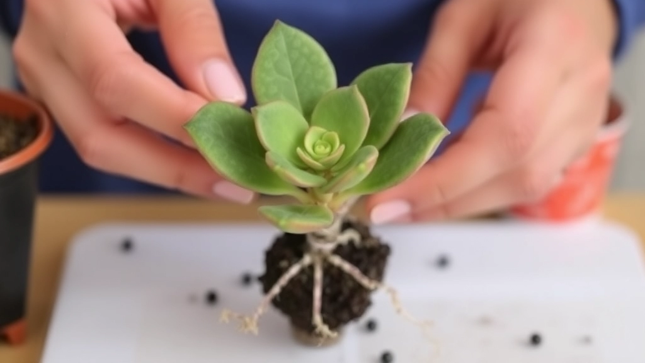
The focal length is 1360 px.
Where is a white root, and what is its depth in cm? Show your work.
Position in the image: (318, 259)
Opposite edges: (225, 321), (360, 244)
Size in the image = √((360 − 225)² + (321 − 244)²) = 155 px
Physical size ≈ 5.2 cm
Distance from the camera = focal length × physical size ÷ size in the image = 1360 × 5.2 ÷ 155 = 45.6 cm
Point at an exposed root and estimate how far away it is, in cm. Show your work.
Position in the image: (374, 287)
Opposite edges: (330, 254), (429, 324)
Size in the image = √((429 − 330)² + (324 − 254)²) = 121 px
Physical size ≈ 4.1 cm
Distance from the camera = focal length × physical size ÷ size in the image = 1360 × 4.1 ÷ 121 = 46.1 cm
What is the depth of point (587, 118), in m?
0.516
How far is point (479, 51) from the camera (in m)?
0.515
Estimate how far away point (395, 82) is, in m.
0.415
